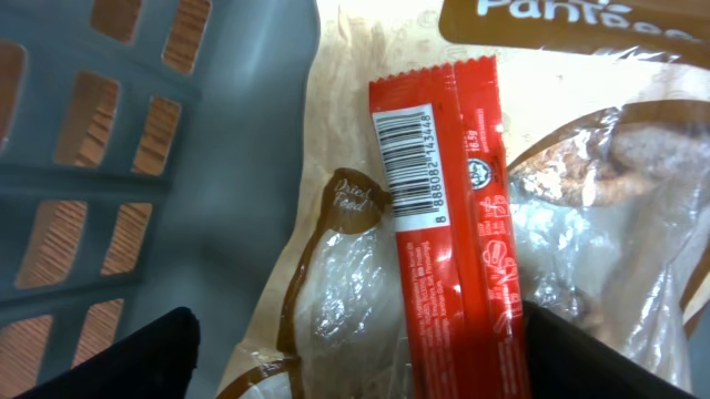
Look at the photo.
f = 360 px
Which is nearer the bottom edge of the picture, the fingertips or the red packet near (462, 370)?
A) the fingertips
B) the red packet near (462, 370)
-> B) the red packet near (462, 370)
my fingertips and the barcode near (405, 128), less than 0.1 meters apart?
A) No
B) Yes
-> B) Yes
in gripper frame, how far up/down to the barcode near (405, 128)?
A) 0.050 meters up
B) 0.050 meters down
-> A) 0.050 meters up
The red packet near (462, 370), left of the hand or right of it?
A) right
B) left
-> A) right
